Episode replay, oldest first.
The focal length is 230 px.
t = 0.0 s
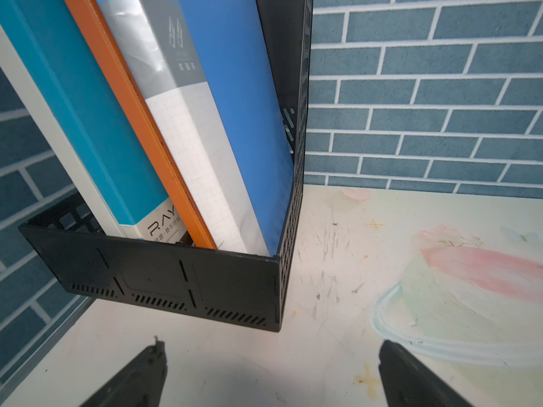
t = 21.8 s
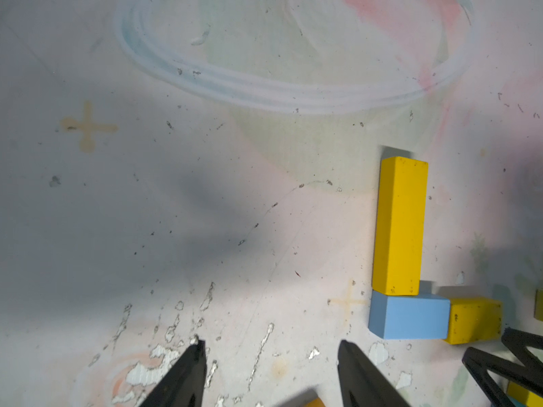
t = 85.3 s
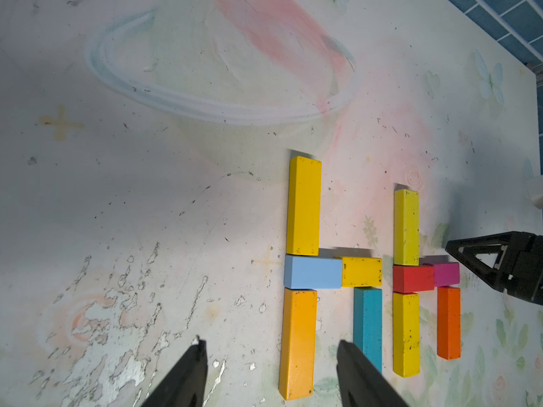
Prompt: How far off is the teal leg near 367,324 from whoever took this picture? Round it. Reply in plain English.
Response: 10 inches from the camera.

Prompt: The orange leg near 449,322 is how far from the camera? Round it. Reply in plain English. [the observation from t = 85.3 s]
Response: I'd say 12 inches.

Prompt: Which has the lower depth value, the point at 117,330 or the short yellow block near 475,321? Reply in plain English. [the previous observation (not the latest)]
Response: The nearer one is the point at 117,330.

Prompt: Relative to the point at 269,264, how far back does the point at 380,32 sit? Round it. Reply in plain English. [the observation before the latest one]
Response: I'd say 1 inch.

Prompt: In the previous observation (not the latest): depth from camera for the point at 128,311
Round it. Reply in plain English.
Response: It's roughly 5 inches from the lens.

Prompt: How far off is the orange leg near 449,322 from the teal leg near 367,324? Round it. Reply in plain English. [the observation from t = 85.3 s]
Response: Around 6 inches, point to point.

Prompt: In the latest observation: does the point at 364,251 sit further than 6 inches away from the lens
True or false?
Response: True.

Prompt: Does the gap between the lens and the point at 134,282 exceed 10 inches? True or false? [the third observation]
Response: False.

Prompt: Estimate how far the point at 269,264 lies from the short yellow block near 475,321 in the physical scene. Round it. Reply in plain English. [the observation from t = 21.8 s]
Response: Estimated: 7 inches.

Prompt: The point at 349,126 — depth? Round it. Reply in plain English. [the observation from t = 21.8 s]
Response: Depth: 6 inches.

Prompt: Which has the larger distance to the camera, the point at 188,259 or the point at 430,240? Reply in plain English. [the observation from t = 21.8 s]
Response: The farther one is the point at 430,240.

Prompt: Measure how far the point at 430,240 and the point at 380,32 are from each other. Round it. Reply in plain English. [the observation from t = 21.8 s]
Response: roughly 6 inches

